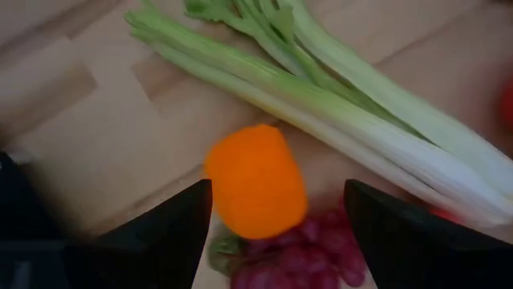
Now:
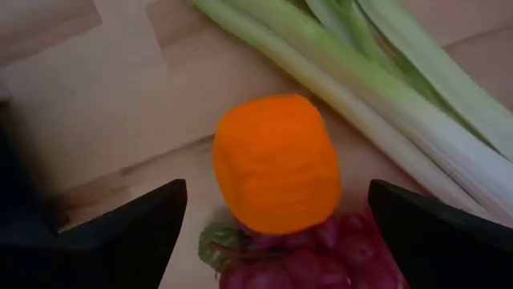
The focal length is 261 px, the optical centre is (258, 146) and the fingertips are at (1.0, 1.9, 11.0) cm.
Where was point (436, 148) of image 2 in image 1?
[386, 149]
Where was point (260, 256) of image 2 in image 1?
[259, 257]
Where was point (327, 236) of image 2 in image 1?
[309, 232]
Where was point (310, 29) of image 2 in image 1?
[266, 72]
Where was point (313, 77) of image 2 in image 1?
[277, 107]
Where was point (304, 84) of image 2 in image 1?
[272, 113]
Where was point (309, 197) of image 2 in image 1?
[282, 206]
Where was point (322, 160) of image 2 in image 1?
[289, 177]
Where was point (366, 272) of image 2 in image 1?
[343, 257]
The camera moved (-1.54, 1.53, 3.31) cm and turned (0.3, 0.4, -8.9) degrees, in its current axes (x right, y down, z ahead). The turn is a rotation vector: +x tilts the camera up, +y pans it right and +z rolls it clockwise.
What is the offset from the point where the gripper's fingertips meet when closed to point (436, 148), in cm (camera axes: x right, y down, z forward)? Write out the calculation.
Same point in image 1: (386, 149)
Lens distortion: small
Without the rotation = (386, 149) rotated by (-0.3, -0.4, 8.9) degrees = (382, 170)
Parallax in x = 382 - 436 = -54 px
Pixels from centre = 382 - 258 = 124 px
Depth = (focal length * move right - pixels from centre * move ahead) / parallax = (261 * (-1.54) - 124 * 3.31) / (-54) = (-401.94 - 410.44) / (-54) = -812.38 / (-54) = 15.0 cm
Right of the camera ≈ 10.4 cm
Down from the camera ≈ 0.1 cm
From the fingertips = (right, down, depth) - fingertips = (10.4, 0.1, 15.0) - (1.0, 1.9, 11.0) = (9.4, -1.8, 4.0) cm
Between the fingers? no
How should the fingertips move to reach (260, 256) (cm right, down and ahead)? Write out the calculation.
Same point in image 1: (259, 257)
Lens distortion: small
Without the rotation = (259, 257) rotated by (-0.3, -0.4, 8.9) degrees = (240, 257)
Parallax in x = 240 - 260 = -20 px
Pixels from centre = 240 - 258 = -18 px
Depth = (focal length * move right - pixels from centre * move ahead) / parallax = (261 * (-1.54) - (-18) * 3.31) / (-20) = (-401.94 - (-59.58)) / (-20) = -342.36 / (-20) = 17.1 cm
Right of the camera = (x - centre x) * depth / focal length = (260 - 258) * 17.1 / 261 = 0.1 cm
Down from the camera = (y - centre y) * depth / focal length = (256 - 146) * 17.1 / 261 = 7.2 cm
From the fingertips = (right, down, depth) - fingertips = (0.1, 7.2, 17.1) - (1.0, 1.9, 11.0) = (-0.9, 5.3, 6.1) cm
Between the fingers? no
